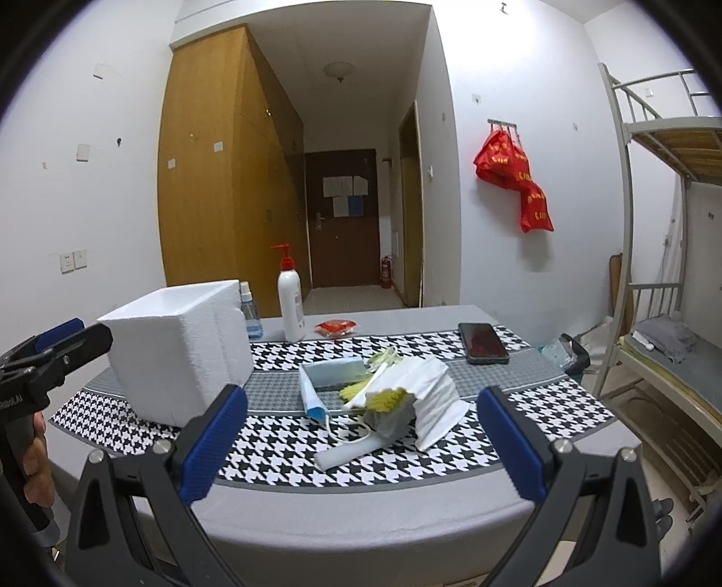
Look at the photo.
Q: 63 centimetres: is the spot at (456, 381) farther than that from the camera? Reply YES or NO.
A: NO.
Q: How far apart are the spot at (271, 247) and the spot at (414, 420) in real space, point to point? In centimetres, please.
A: 215 centimetres.
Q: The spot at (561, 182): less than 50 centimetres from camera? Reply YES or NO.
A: NO.
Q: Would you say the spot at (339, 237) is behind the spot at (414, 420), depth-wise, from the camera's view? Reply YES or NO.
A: YES.
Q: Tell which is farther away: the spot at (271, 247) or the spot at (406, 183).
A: The spot at (406, 183).
